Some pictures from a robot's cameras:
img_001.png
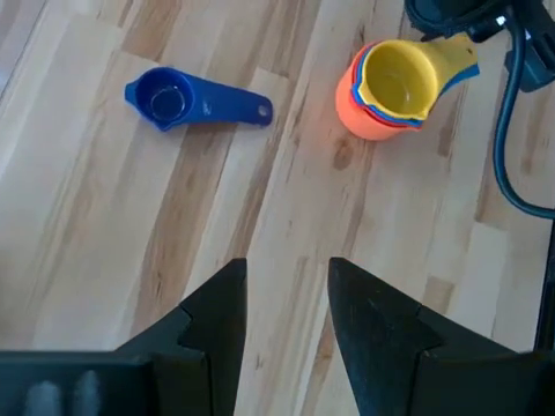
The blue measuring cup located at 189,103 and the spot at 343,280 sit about 28.7 cm from each other.
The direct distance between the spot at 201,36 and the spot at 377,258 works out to 27.9 cm.
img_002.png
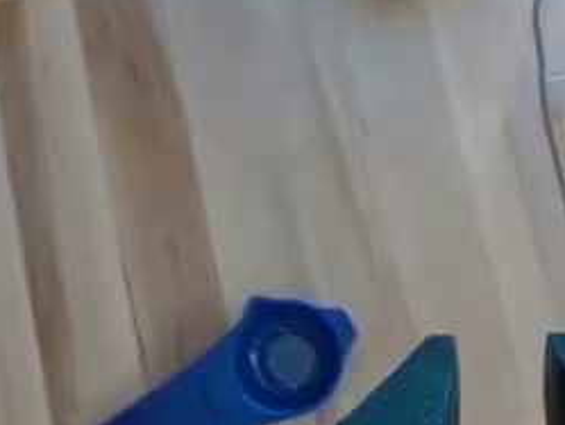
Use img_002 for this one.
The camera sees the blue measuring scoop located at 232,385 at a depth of 34.3 cm.
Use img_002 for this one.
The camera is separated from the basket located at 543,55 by 38.6 cm.
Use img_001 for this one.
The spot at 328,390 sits 34.7 cm from the camera.
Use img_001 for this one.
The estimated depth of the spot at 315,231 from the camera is 36.4 cm.
